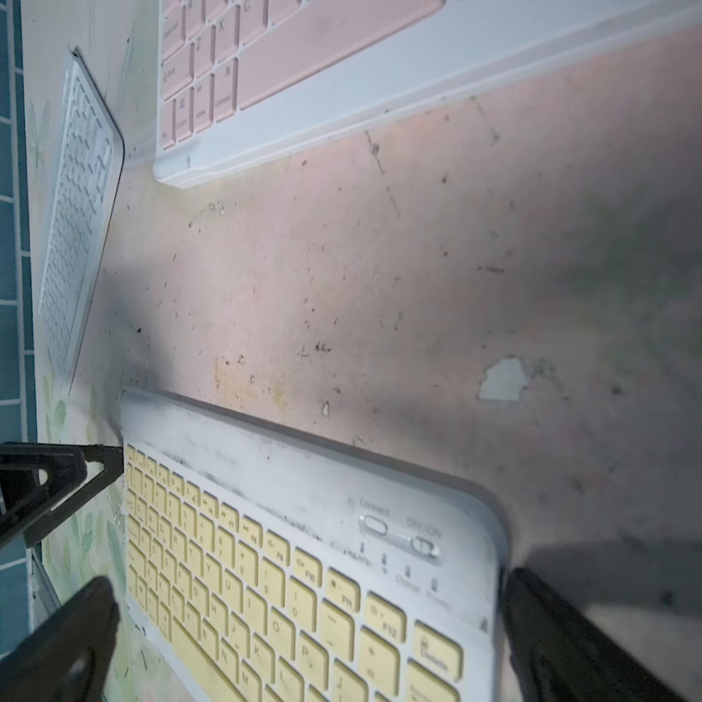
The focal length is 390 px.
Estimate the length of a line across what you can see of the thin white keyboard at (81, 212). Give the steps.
Actual size ~ 25.9 cm
Edges: (60, 387), (97, 92)
Apparent size = sqrt((97 - 60)**2 + (387 - 92)**2) = 297 px
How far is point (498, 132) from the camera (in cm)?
9.5
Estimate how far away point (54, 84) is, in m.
0.37
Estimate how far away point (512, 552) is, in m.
0.10
